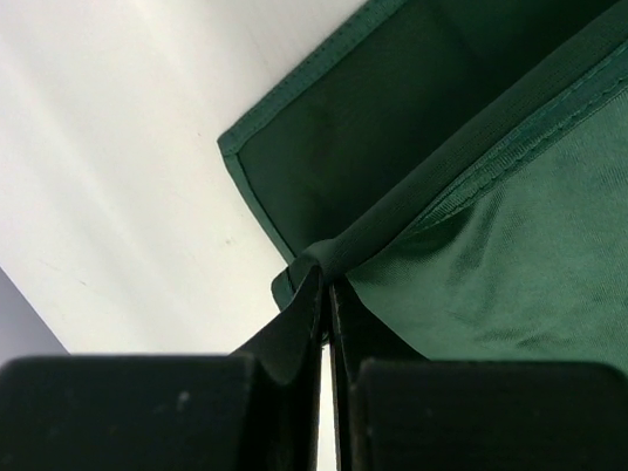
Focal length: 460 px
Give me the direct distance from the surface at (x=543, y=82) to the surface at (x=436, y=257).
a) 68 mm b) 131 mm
a

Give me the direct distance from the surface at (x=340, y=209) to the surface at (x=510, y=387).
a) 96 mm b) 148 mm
b

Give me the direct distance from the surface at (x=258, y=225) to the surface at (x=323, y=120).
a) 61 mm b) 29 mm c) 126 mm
a

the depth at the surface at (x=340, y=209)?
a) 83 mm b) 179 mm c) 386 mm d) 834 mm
b

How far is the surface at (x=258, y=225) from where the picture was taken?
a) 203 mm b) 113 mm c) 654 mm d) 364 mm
a

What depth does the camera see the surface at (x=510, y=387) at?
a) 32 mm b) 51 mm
a

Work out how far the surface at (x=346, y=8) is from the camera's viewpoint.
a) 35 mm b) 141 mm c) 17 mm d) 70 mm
b

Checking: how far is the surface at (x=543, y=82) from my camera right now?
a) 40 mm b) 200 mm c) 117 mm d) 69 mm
c

